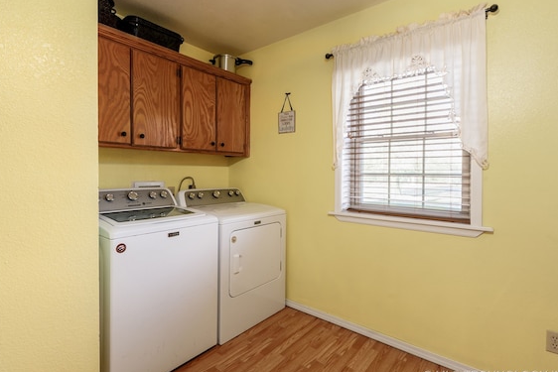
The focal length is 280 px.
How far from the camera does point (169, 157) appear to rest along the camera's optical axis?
2601mm

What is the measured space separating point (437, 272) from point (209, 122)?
2091mm

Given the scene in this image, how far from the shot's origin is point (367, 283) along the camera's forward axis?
2.12 m

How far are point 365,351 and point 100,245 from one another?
71.4 inches

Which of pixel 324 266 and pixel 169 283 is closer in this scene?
pixel 169 283

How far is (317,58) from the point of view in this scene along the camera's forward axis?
230cm

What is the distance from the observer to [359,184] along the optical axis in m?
2.19

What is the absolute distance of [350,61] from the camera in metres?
2.07

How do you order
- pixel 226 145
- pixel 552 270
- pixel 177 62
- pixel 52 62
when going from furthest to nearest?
1. pixel 226 145
2. pixel 177 62
3. pixel 552 270
4. pixel 52 62

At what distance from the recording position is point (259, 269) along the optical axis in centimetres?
228

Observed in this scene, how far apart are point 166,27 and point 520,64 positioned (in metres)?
2.52

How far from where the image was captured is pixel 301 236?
249 centimetres

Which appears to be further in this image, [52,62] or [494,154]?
[494,154]

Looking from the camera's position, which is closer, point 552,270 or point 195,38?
point 552,270

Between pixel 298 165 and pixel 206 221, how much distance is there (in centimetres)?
97

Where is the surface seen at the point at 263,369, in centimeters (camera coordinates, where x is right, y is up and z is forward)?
(-9, -115, 180)

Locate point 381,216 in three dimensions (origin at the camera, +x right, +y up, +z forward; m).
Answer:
(0.75, -0.22, 2.02)

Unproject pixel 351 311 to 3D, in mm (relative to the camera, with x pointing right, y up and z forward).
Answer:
(574, -985, 2217)

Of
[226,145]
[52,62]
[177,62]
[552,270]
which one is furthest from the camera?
[226,145]

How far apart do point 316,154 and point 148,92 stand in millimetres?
1364

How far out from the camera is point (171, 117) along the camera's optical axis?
2205mm

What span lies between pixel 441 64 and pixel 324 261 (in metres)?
1.67

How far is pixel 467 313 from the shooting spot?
1.72 m
